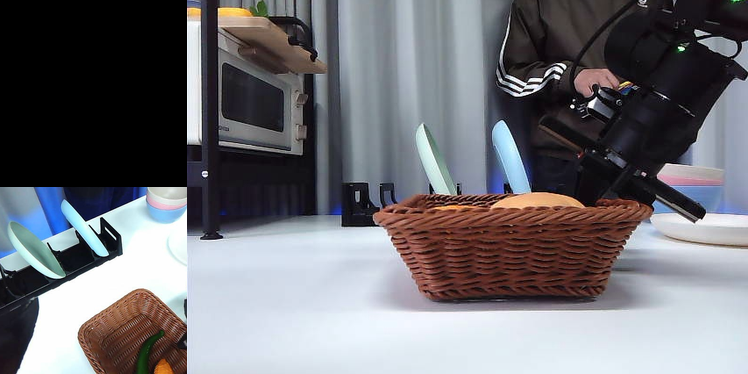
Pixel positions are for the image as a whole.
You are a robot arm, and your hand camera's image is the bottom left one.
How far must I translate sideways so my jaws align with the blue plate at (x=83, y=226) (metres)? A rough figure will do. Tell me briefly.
From here, 0.07 metres to the left.

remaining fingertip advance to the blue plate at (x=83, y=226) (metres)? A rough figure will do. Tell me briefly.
0.42 metres or so.

